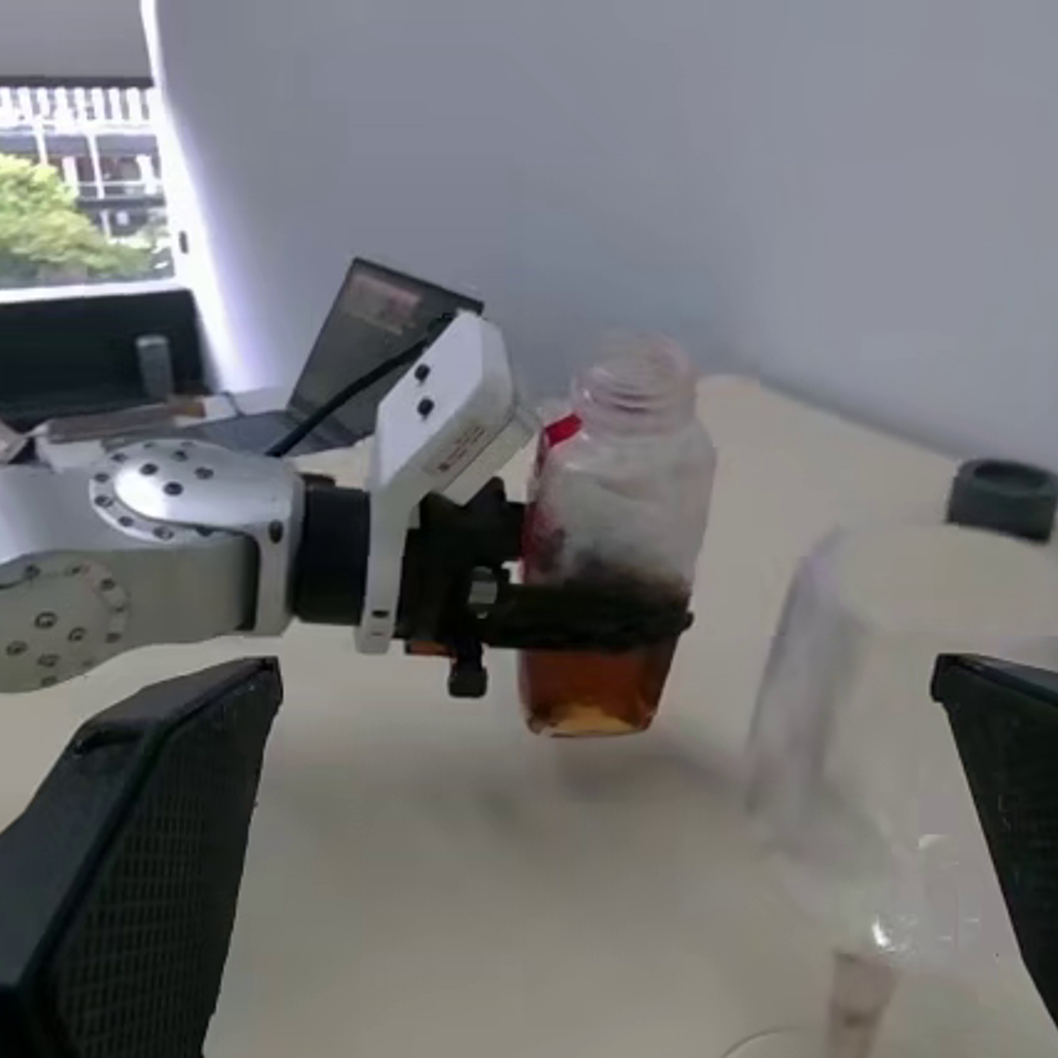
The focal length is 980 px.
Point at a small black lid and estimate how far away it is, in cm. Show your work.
Position in the image: (999, 495)
Opposite edges: (955, 486), (1056, 508)
Apparent size = √((1056 − 955)² + (508 − 486)²) = 103 px
True size ≈ 6.2 cm
Distance = focal length × true size / apparent size = 980 × 6.2 / 103 = 59.0 cm
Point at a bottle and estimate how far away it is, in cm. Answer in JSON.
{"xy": [624, 478], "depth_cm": 32.6}
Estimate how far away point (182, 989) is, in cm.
7.4
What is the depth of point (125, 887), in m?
0.066
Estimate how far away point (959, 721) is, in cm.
10.3
